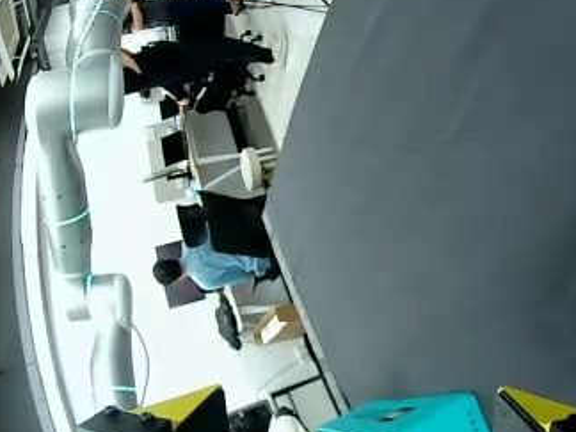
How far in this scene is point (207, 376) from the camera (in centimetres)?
305.9

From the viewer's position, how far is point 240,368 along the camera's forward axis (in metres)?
3.158

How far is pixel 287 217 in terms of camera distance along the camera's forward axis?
106.1 cm

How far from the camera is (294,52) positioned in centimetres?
262.6

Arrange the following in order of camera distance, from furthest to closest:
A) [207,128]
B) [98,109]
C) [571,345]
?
1. [207,128]
2. [98,109]
3. [571,345]

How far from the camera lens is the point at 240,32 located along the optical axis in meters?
3.750

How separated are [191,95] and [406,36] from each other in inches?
130.45

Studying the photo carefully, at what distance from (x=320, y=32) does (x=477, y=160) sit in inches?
16.84

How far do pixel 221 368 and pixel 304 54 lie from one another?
264.3 cm

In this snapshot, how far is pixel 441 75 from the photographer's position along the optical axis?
40.9cm

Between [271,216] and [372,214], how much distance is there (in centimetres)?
60.5

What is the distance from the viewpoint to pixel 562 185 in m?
0.285

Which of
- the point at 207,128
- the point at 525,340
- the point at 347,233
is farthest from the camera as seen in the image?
the point at 207,128

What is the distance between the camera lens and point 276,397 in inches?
119.34

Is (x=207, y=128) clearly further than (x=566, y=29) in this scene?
Yes

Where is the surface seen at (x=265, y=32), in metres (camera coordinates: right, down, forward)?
(-0.258, -1.625, 3.073)

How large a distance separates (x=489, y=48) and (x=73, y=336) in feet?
11.905

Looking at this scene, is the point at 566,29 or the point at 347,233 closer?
the point at 566,29

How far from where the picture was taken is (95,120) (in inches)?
22.46

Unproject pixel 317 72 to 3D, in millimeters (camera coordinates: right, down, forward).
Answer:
(49, -287, 711)

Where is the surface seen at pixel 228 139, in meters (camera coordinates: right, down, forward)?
(-0.650, -0.814, 3.935)

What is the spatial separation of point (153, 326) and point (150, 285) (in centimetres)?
38.2

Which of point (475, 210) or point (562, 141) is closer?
point (562, 141)
